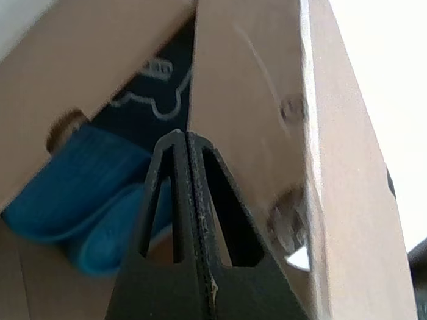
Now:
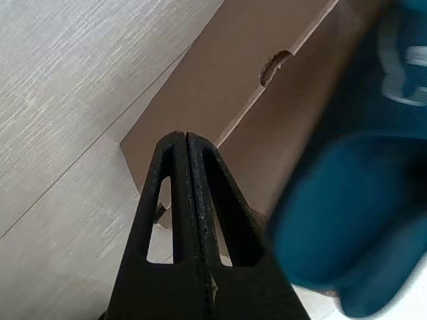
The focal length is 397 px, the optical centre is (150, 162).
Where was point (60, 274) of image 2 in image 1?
out of view
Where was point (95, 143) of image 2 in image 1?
out of view
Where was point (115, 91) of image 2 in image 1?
out of view
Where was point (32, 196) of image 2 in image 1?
out of view
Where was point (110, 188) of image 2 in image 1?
out of view
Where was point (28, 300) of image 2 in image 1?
out of view
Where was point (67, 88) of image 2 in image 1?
out of view
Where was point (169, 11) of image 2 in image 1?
out of view
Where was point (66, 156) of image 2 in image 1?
out of view
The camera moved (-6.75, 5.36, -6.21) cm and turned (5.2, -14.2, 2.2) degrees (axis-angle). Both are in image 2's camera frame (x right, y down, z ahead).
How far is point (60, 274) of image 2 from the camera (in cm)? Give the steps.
Same point in image 1: out of view, so can't triangulate
Estimated depth ~ 47.2 cm
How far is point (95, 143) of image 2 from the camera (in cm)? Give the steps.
Same point in image 1: out of view, so can't triangulate
Estimated depth ~ 38.7 cm
